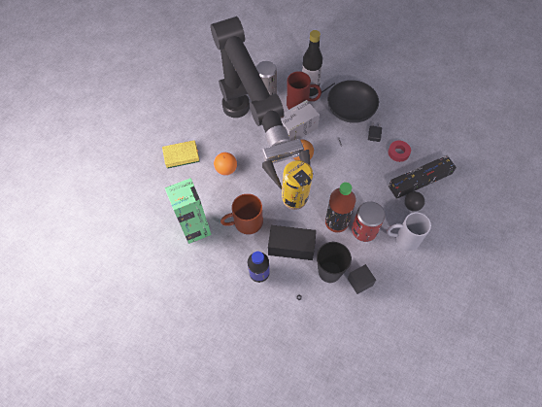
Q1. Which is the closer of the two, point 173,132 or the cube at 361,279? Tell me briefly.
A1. I'd say the cube at 361,279.

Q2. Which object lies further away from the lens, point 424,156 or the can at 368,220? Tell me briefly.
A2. Point 424,156 lies farther out.

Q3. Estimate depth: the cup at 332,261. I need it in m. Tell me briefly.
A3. About 1.28 m from the camera.

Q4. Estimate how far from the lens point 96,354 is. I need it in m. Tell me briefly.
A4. Maybe 1.19 m.

